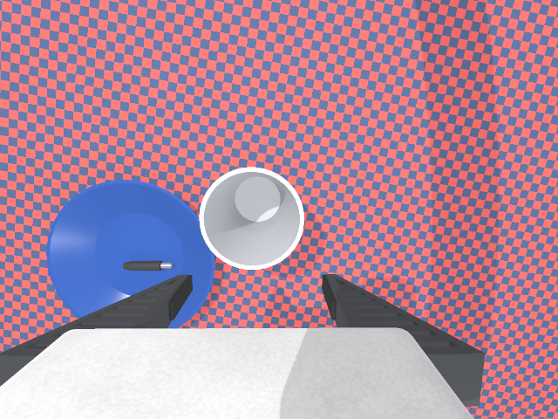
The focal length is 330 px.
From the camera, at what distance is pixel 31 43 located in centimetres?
28.9

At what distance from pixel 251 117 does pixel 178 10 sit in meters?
0.110

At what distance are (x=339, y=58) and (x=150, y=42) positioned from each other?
171 mm

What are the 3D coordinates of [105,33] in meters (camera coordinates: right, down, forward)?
(-0.154, -0.156, 0.289)

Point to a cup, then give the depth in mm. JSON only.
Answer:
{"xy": [251, 218], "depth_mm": 318}

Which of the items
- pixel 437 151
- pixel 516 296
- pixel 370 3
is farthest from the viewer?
pixel 516 296

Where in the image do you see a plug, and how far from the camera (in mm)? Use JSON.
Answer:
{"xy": [146, 265], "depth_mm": 314}

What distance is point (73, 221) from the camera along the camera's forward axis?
0.301 metres

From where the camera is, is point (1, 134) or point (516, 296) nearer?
point (1, 134)

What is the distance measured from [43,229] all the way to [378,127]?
0.340 meters

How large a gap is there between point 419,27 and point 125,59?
0.875 feet

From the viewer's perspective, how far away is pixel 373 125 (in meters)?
0.308

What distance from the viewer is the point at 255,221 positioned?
1.045 feet

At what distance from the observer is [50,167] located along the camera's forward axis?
1.012 feet

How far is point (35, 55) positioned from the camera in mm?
291

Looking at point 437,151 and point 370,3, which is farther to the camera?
point 437,151

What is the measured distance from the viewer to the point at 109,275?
325mm

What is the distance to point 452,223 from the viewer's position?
328mm

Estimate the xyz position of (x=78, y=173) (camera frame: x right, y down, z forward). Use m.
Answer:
(-0.191, -0.034, 0.310)

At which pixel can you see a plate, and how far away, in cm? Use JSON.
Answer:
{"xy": [121, 237], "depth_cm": 31.8}
